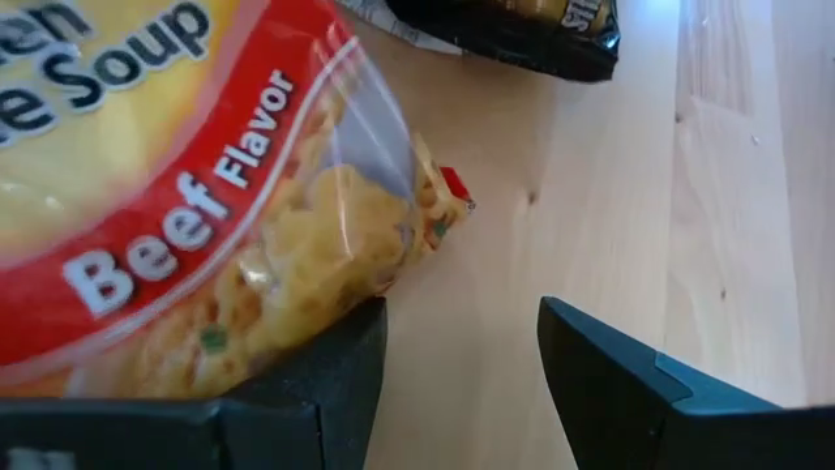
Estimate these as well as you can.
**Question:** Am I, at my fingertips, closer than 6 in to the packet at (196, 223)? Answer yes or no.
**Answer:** yes

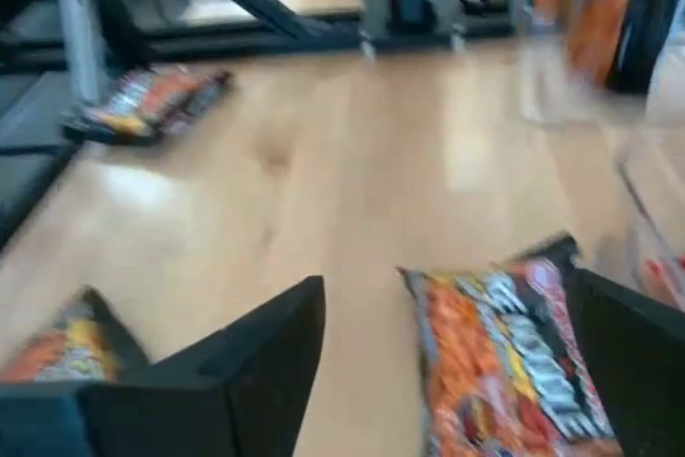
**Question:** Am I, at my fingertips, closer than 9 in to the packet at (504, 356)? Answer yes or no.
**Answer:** yes

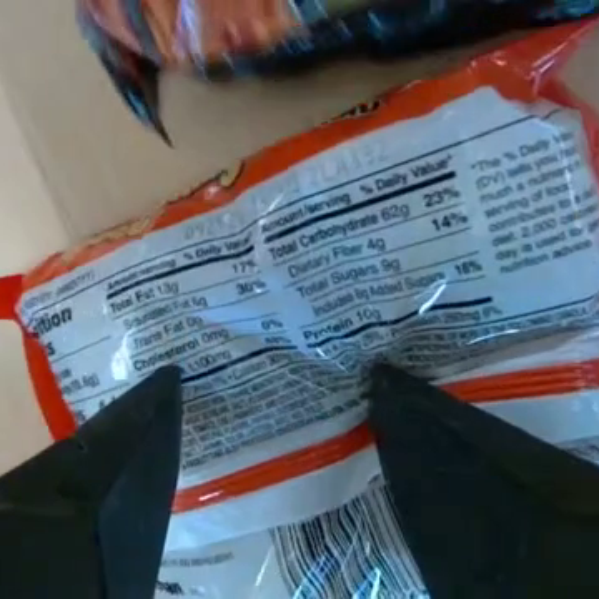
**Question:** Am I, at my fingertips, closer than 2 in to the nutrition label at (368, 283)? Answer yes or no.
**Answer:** yes

